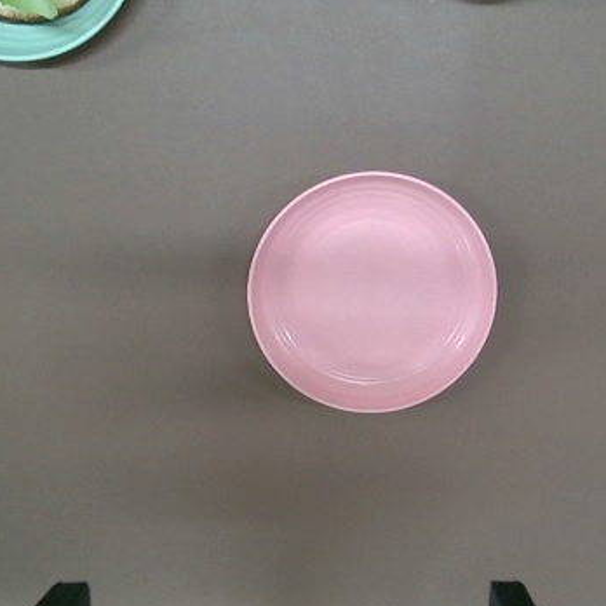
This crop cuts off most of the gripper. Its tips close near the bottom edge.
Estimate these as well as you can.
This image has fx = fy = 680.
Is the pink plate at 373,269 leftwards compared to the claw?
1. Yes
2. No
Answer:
2
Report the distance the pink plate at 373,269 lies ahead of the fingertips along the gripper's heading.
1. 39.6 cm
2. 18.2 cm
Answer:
1
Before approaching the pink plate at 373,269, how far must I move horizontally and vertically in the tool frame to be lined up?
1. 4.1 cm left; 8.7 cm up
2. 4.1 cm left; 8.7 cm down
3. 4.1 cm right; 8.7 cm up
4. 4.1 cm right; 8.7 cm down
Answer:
3
